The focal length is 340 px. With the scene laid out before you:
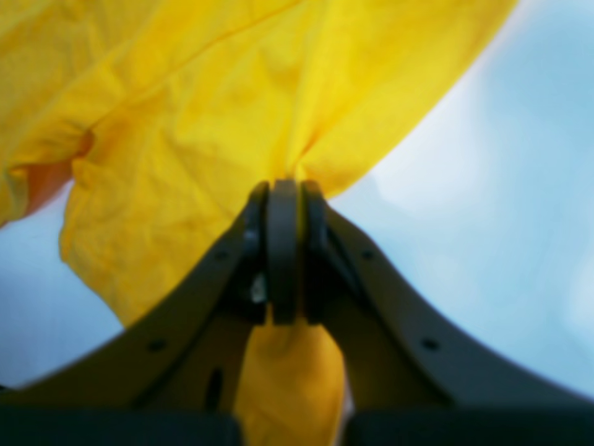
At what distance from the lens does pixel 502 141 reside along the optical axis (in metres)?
0.11

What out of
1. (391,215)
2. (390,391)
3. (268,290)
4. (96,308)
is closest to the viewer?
(390,391)

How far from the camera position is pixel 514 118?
0.11 metres

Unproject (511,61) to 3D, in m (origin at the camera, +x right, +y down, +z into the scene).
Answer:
(0.070, -0.053, 0.110)

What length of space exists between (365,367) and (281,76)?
12.3 cm

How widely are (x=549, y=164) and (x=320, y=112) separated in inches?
3.18

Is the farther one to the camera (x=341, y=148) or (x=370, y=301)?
(x=341, y=148)

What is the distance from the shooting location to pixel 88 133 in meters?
0.23

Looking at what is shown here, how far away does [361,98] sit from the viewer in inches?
5.28

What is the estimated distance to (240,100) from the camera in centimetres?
16.1

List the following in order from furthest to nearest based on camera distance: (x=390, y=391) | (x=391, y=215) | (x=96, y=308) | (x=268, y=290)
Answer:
(x=96, y=308)
(x=391, y=215)
(x=268, y=290)
(x=390, y=391)

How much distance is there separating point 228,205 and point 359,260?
90 millimetres

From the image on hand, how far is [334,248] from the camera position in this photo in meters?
0.09

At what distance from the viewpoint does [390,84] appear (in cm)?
12.9

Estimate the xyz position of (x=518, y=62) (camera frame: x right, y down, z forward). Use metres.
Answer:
(0.072, -0.052, 0.109)

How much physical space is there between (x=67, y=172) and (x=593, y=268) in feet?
1.00

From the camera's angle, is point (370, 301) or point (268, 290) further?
point (268, 290)

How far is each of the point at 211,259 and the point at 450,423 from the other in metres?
0.06

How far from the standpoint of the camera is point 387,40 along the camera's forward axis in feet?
0.42

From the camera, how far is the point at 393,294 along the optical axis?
7.0 cm

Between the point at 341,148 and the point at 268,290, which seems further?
the point at 341,148

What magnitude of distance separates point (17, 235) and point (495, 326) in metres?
0.36

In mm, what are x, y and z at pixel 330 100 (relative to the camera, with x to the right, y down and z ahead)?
(13, -49, 136)
